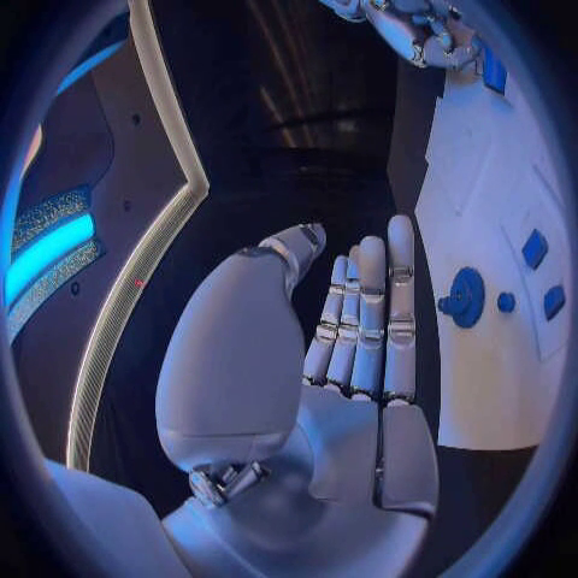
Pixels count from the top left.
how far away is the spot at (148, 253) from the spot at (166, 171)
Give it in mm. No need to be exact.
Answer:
682 mm
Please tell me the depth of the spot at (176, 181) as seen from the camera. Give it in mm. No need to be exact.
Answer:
1239 mm
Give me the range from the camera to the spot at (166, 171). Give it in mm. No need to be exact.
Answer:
1155 mm
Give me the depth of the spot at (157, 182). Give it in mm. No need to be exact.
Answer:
1095 mm
